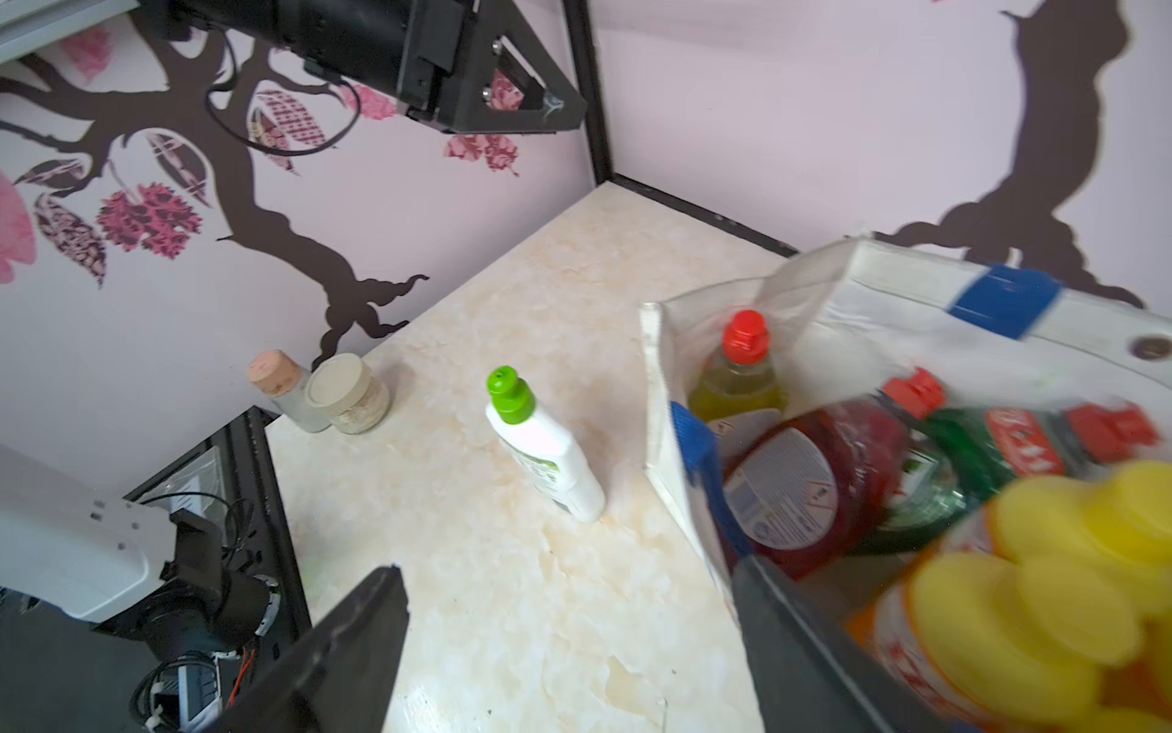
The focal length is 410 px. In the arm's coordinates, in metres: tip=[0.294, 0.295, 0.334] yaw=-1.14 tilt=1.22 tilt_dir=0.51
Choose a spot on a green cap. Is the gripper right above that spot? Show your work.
Green cap: pixel (514, 403)
Going straight down, the gripper lands at: (657, 713)
Error right in the image ≈ -0.072 m
Error up in the image ≈ 0.152 m
Image right, in the arm's axes = (cos(yaw), sin(yaw)) = (cos(-1.14), sin(-1.14)) = (0.418, -0.909)
Image up, in the arm's axes = (-sin(yaw), cos(yaw)) = (0.909, 0.418)
Move = error right * image right + error up * image up = -0.072 * (0.418, -0.909) + 0.152 * (0.909, 0.418) = (0.108, 0.129) m
Goal = tip + move = (0.294, 0.295) + (0.108, 0.129) = (0.402, 0.424) m
Distance to move = sqrt(0.108^2 + 0.129^2) = 0.168 m
Lined up (within 0.02 m)? 0.168 >= 0.02, so no
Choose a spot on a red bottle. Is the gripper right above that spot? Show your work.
Red bottle: pixel (812, 484)
Going straight down, the gripper lands at: (657, 713)
Error right in the image ≈ 0.134 m
Error up in the image ≈ 0.114 m
Image right, in the arm's axes = (cos(yaw), sin(yaw)) = (cos(-1.14), sin(-1.14)) = (0.418, -0.909)
Image up, in the arm's axes = (-sin(yaw), cos(yaw)) = (0.909, 0.418)
Move = error right * image right + error up * image up = 0.134 * (0.418, -0.909) + 0.114 * (0.909, 0.418) = (0.160, -0.074) m
Goal = tip + move = (0.294, 0.295) + (0.160, -0.074) = (0.454, 0.221) m
Distance to move = sqrt(0.160^2 + (-0.074)^2) = 0.176 m
Lined up (within 0.02 m)? 0.176 >= 0.02, so no
